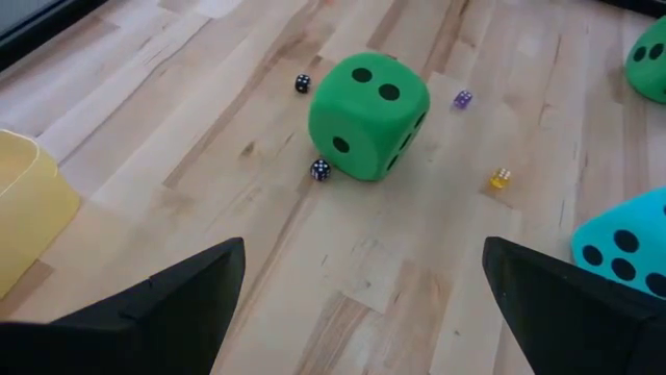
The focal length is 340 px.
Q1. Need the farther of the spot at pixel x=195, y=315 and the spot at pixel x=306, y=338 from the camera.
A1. My answer is the spot at pixel x=306, y=338.

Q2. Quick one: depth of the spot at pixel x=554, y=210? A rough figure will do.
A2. Looks like 12 inches.

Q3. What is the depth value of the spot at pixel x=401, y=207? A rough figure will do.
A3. That's 12 inches.

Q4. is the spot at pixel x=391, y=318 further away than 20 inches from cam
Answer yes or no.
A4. No.

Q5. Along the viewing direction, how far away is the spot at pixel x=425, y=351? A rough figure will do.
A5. It's about 10 inches away.

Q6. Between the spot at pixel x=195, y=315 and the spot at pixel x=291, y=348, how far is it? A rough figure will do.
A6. About 7 inches.

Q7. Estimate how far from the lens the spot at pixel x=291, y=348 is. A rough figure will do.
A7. Maybe 9 inches.

